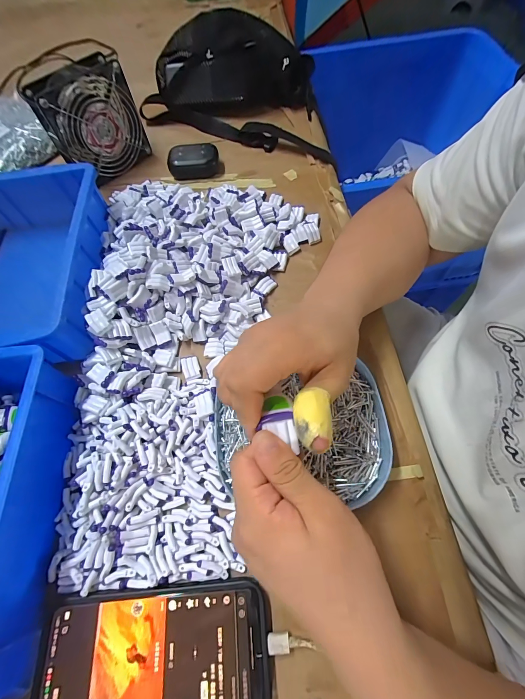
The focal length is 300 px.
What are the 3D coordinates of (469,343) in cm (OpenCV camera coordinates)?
(19.7, -0.6, 28.5)

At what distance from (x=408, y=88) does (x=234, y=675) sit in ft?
3.950

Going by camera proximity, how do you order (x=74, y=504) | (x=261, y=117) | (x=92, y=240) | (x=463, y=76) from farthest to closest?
(x=463, y=76) > (x=261, y=117) > (x=92, y=240) > (x=74, y=504)

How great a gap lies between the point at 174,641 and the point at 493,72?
1.159 m

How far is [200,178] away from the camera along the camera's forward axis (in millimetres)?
449

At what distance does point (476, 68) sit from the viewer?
71.9cm

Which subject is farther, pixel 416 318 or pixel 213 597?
pixel 416 318

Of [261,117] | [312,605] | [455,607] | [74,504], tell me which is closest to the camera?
[312,605]

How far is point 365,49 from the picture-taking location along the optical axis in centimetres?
73.5

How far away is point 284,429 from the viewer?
182 millimetres

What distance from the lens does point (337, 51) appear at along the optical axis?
71.5 cm

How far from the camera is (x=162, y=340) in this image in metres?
0.319

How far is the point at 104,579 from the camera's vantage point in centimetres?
23.4

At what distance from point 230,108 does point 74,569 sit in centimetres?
65.3

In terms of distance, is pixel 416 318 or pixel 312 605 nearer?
pixel 312 605

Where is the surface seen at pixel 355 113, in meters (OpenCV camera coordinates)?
(0.265, -0.671, 0.852)

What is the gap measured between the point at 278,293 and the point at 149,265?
5.72 inches

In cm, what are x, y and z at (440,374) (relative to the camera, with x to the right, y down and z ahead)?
(18.5, 2.6, 31.3)

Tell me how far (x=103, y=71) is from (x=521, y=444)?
599mm

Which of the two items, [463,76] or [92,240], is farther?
[463,76]

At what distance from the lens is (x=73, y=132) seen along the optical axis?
40.2 centimetres

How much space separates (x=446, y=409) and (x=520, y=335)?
9.7cm

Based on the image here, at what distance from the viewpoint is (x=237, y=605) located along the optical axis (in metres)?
0.222
